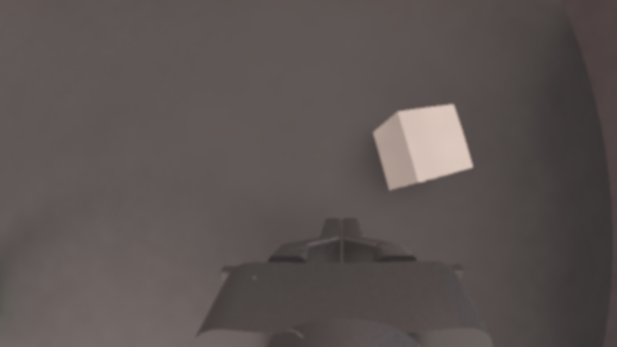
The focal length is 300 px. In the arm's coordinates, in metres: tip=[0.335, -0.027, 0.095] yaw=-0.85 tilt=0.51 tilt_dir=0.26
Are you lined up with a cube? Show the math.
Cube: at (421, 146)
Where the gripper would land: (317, 234)
Offset right in the picture ≈ 0.067 m
Offset up in the picture ≈ 0.062 m
Picture right, in the arm's axes = (cos(yaw), sin(yaw)) = (cos(-0.85), sin(-0.85)) = (0.660, -0.751)
Picture up, in the arm's axes = (-sin(yaw), cos(yaw)) = (0.751, 0.660)
Move = offset right · picture right + offset up · picture up = 0.067 · (0.660, -0.751) + 0.062 · (0.751, 0.660) = (0.091, -0.009) m
New position = tip + move = (0.335, -0.027) + (0.091, -0.009) = (0.426, -0.036) m
Distance to move = √(0.091² + (-0.009)²) = 0.091 m
Lined up (within 0.02 m)? 0.091 ≥ 0.02, so no
